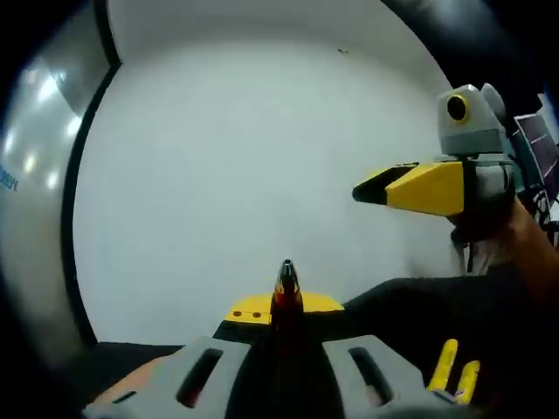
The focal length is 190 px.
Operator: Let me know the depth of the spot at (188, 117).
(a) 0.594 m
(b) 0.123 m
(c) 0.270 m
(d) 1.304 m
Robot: a
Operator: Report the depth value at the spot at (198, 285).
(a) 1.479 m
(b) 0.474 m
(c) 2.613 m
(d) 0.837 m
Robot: b
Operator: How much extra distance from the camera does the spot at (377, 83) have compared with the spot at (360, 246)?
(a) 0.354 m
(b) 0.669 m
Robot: a
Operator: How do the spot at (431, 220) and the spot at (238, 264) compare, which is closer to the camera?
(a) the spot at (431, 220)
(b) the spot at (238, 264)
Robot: b
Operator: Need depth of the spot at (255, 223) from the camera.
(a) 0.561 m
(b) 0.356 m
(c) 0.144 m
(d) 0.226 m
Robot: a
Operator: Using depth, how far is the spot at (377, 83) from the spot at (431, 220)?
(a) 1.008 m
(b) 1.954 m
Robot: a
